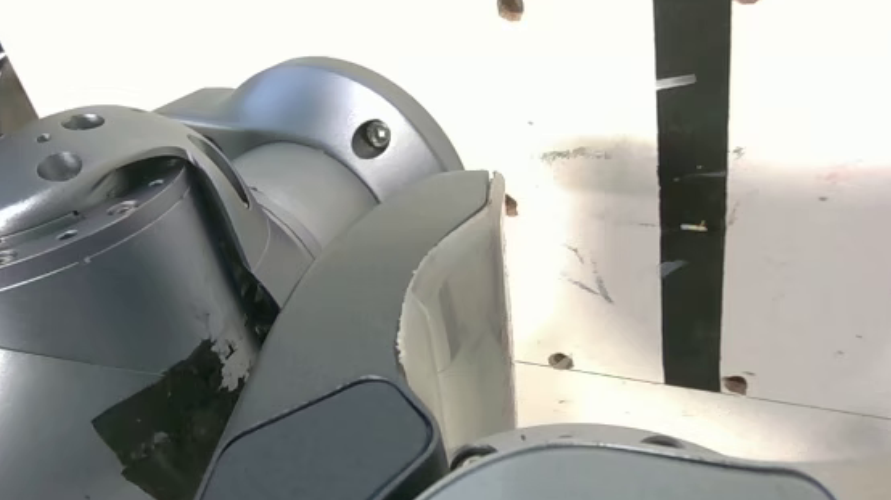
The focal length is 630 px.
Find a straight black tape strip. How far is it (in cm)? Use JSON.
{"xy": [693, 164], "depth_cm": 18.9}
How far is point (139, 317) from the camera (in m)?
0.134
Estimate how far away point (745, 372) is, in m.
0.221
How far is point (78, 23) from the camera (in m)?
0.252
